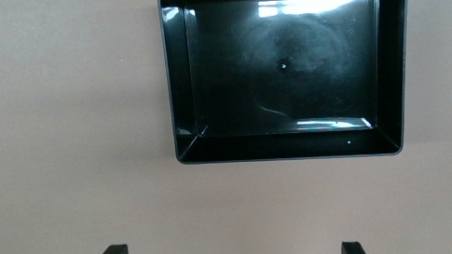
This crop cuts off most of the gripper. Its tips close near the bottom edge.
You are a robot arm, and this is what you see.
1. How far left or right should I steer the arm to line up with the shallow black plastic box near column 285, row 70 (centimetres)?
5.7 centimetres right, approximately.
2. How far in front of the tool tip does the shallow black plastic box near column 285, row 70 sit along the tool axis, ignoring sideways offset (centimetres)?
43.1 centimetres.
